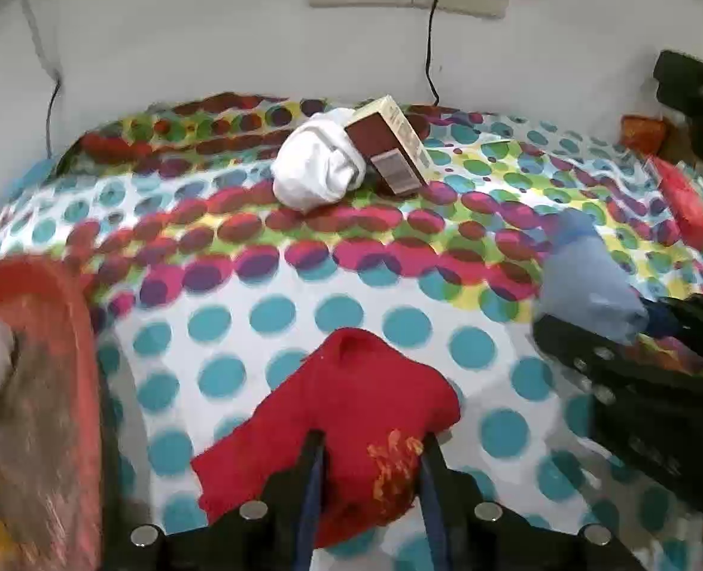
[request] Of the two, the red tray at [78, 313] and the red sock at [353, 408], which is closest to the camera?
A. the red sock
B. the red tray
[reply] A
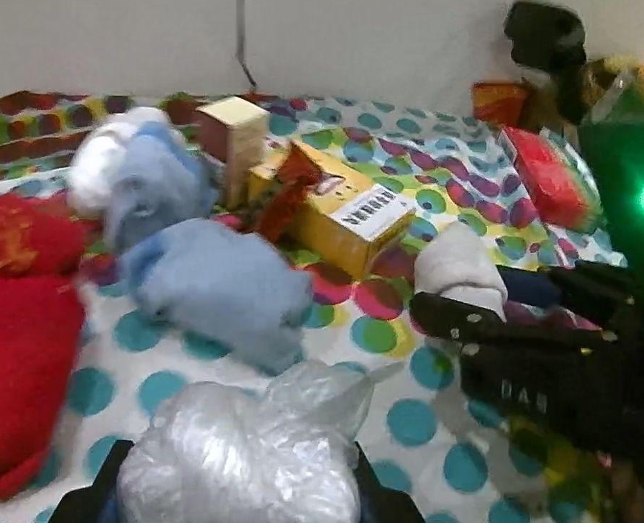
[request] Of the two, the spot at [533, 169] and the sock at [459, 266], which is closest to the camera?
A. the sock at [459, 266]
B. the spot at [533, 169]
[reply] A
